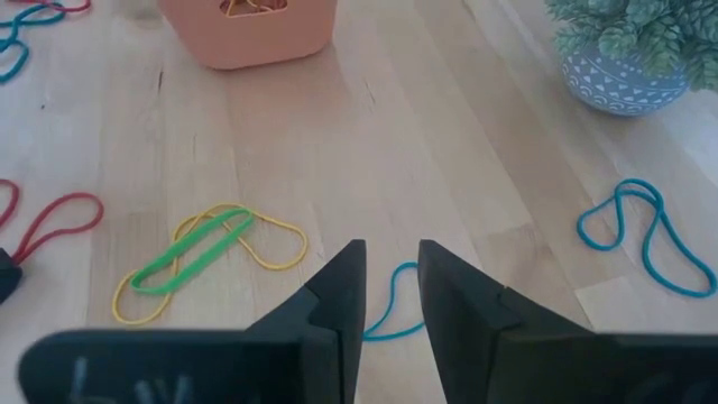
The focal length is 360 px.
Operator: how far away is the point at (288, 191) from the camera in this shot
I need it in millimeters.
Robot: Close to 252 mm.
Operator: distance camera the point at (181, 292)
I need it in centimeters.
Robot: Depth: 21.5 cm.
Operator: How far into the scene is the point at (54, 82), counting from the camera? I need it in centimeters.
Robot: Roughly 29.5 cm.
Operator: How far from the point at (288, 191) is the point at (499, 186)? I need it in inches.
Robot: About 5.8 in apart.
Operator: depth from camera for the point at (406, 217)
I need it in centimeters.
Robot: About 24.5 cm from the camera.
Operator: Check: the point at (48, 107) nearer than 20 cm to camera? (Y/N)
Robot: N
